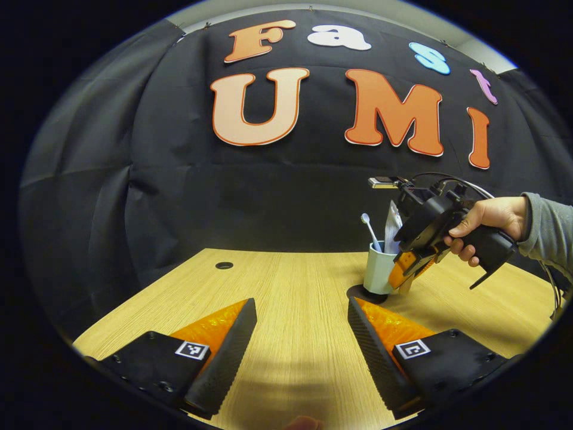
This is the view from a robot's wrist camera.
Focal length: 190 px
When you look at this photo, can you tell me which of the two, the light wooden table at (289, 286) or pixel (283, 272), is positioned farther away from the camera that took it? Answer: Pixel (283, 272)
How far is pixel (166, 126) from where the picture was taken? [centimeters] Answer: 51.5 cm
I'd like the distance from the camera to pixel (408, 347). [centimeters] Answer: 5.7 cm
